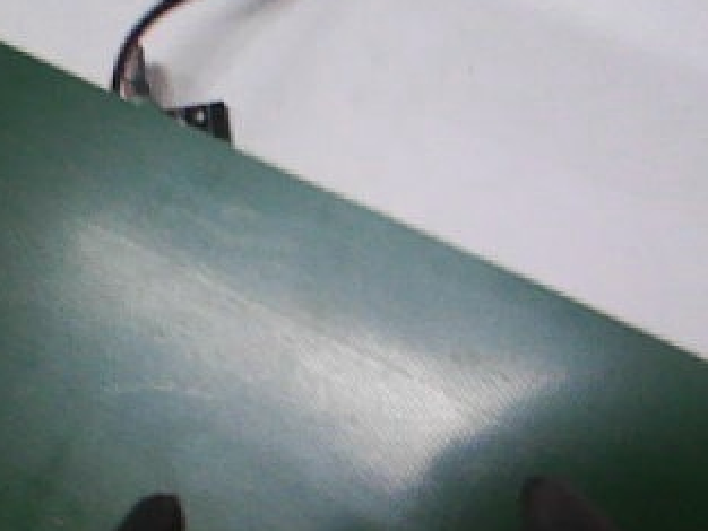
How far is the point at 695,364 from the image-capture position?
6.87 inches

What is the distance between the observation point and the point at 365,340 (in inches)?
7.26

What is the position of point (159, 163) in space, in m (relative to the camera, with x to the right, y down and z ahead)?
(-0.034, -0.018, 0.196)

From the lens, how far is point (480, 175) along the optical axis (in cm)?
25.8

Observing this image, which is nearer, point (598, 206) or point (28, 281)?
point (28, 281)

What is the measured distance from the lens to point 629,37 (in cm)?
26.1

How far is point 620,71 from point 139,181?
122 millimetres

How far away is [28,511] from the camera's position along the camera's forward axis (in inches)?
7.39

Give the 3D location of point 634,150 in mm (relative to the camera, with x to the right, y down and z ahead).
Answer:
(64, -26, 254)

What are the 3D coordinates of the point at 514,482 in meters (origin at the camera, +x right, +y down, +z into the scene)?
(0.025, 0.034, 0.176)

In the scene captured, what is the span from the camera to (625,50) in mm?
260

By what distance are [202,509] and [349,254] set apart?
49mm

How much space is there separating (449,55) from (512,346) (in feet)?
0.351

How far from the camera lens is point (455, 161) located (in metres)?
0.259

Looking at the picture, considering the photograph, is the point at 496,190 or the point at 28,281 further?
the point at 496,190

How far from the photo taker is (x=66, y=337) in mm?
193

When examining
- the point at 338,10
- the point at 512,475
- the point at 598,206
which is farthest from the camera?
the point at 338,10

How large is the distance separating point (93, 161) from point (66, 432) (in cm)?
4.8

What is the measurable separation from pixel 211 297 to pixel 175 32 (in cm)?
10.9

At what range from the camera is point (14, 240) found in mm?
198

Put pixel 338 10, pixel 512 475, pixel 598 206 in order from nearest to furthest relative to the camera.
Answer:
pixel 512 475, pixel 598 206, pixel 338 10

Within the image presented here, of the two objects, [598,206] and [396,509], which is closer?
[396,509]
